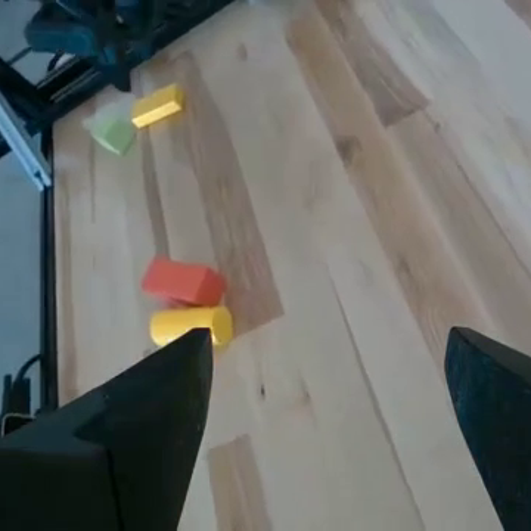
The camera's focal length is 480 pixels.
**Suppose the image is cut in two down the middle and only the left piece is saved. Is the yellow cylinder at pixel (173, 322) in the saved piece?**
Yes.

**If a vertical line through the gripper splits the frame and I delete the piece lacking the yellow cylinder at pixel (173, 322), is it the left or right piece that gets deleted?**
Right.

